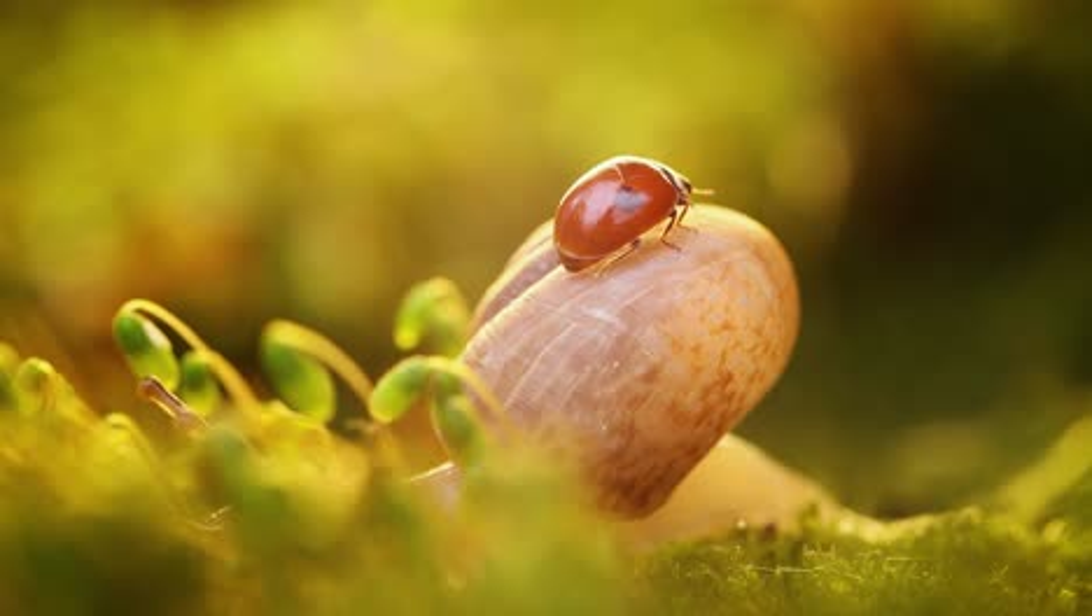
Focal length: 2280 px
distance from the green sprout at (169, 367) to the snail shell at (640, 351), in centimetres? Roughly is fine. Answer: Somewhere around 2 centimeters.
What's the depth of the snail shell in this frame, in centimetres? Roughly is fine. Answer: 10 centimeters from the camera.
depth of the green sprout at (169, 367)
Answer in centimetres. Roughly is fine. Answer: Depth: 10 centimeters.
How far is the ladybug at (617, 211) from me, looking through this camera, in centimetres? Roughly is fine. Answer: 10 centimeters.
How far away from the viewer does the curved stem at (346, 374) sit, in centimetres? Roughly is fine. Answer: Looks like 9 centimeters.
